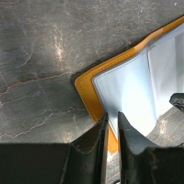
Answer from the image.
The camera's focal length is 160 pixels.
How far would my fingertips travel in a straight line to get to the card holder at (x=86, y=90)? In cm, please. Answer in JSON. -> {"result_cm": 4.0}
